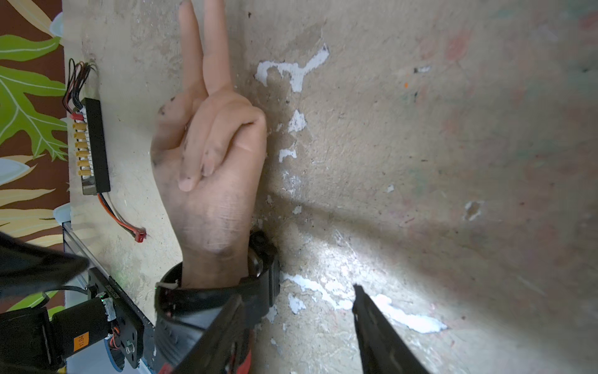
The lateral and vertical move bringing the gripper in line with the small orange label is 31.3 cm left and 23.3 cm down.
